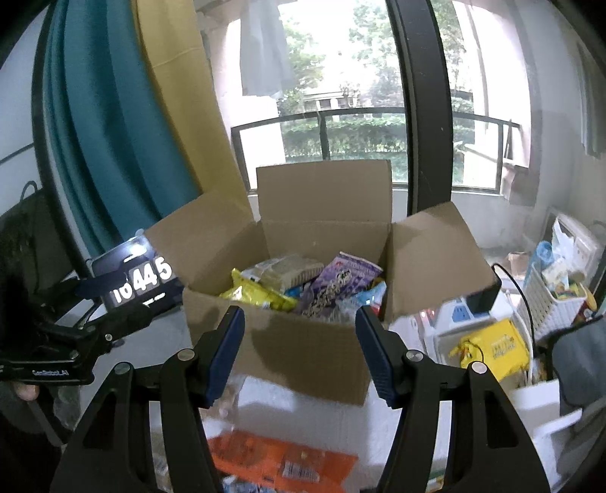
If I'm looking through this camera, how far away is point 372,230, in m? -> 0.408
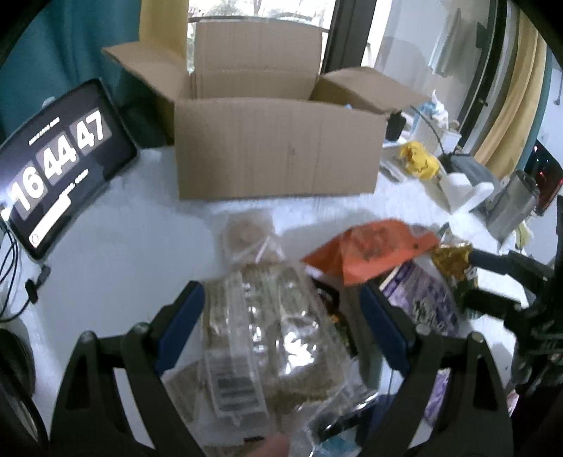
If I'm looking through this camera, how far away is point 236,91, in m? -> 0.363
